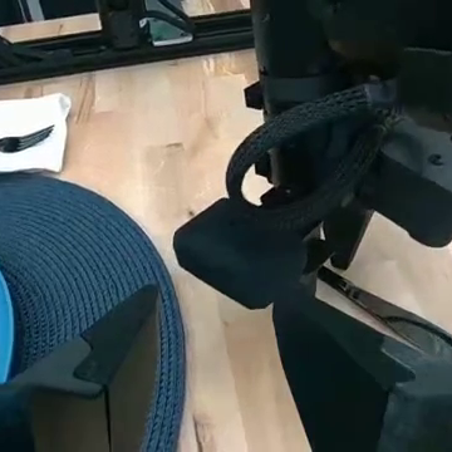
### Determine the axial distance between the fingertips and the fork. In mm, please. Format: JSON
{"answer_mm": 326}

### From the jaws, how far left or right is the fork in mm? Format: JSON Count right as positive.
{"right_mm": -186}

